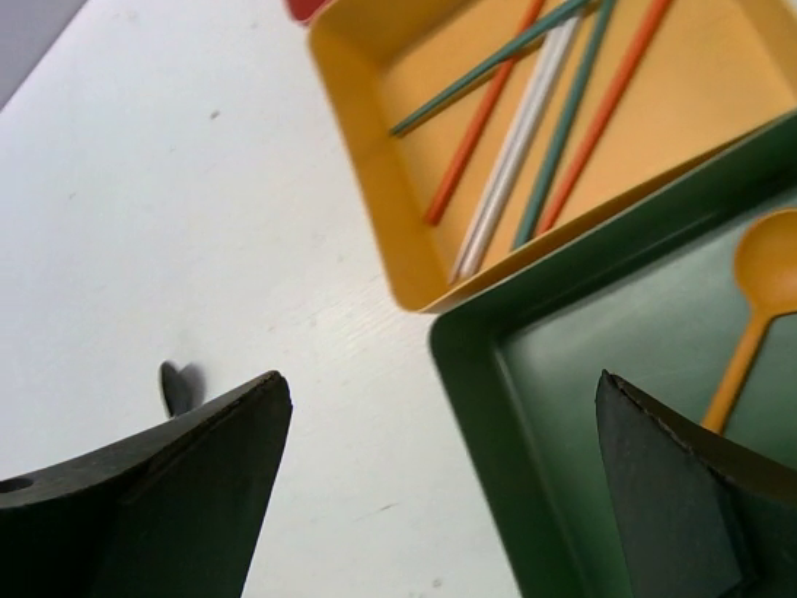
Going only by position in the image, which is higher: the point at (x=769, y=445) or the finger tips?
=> The finger tips
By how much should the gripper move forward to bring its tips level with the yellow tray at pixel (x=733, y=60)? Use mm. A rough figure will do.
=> 178mm
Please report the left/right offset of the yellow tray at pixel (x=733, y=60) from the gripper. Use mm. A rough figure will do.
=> 129mm right
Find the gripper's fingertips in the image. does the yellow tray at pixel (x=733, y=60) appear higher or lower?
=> Higher
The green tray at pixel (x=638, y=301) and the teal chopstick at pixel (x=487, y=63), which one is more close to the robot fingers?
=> The green tray
